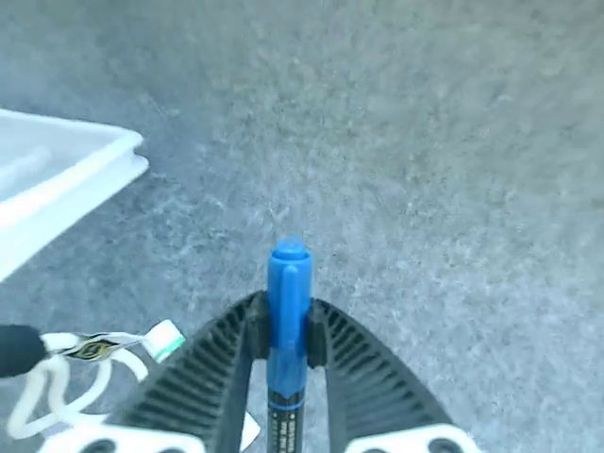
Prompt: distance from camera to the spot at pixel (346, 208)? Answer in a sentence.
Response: From the lens, the spot at pixel (346, 208) is about 26.0 centimeters away.

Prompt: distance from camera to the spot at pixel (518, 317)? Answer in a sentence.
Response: From the lens, the spot at pixel (518, 317) is about 25.0 centimeters away.

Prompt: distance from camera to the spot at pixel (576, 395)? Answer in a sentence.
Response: From the lens, the spot at pixel (576, 395) is about 24.5 centimeters away.

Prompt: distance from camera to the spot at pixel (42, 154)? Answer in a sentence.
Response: From the lens, the spot at pixel (42, 154) is about 26.2 centimeters away.

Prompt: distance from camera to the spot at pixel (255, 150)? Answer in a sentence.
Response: From the lens, the spot at pixel (255, 150) is about 26.5 centimeters away.

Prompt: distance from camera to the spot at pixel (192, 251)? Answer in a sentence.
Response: From the lens, the spot at pixel (192, 251) is about 25.5 centimeters away.

